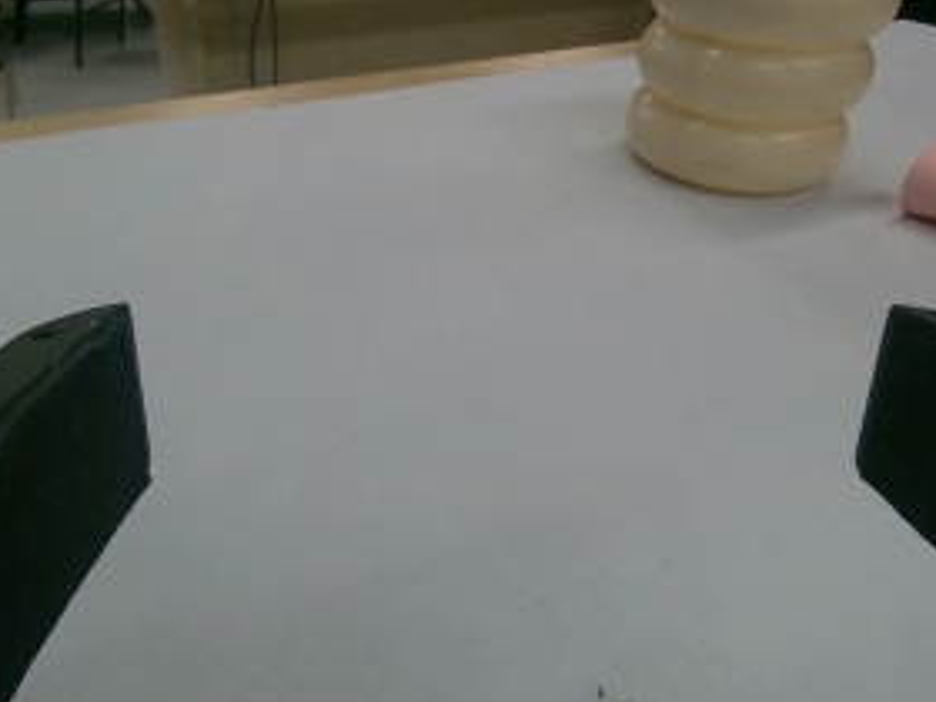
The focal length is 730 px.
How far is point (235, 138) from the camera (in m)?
0.388
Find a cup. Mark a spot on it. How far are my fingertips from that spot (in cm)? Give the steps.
Where the fingertips would meet: at (488, 330), depth ≈ 11.2 cm
Cup: at (770, 1), depth ≈ 28.7 cm
Ahead = object depth - fingertip depth = 28.7 - 11.2 = 17.5 cm
Right of the fingertips ≈ 12.8 cm
Down from the fingertips ≈ -12.8 cm
Straight-line distance = sqrt(ahead^2 + right^2 + down^2) = sqrt(17.5^2 + 12.8^2 + (-12.8)^2) = 25.2 cm
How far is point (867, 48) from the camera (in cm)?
31.5
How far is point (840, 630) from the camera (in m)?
0.157
